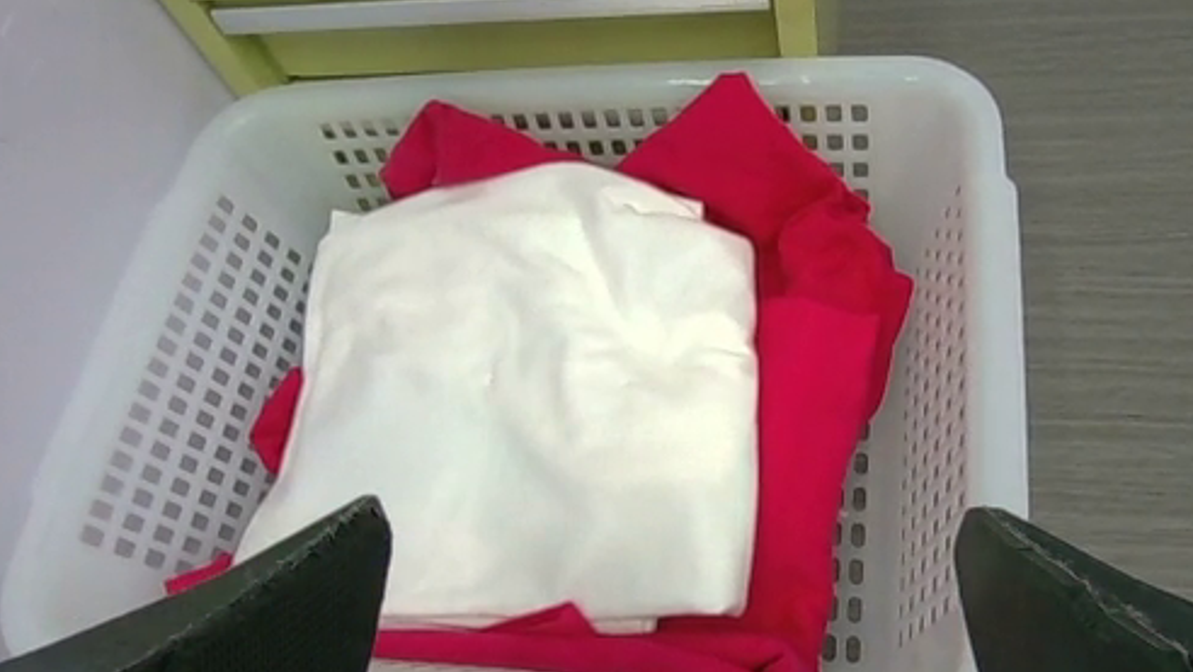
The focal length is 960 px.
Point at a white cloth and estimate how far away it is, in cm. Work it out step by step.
Pixel: (532, 338)
Opposite edges: (494, 618), (508, 174)
Apparent span = sqrt((508 - 494)**2 + (618 - 174)**2) = 444 px
Physical span ~ 18.3 cm
Distance from the camera = focal length * physical span / apparent span = 960 * 18.3 / 444 = 39.6 cm
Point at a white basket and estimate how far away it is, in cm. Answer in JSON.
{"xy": [149, 488], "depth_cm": 38.3}
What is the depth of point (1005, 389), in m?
0.301
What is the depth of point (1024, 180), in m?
0.464
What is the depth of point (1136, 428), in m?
0.399
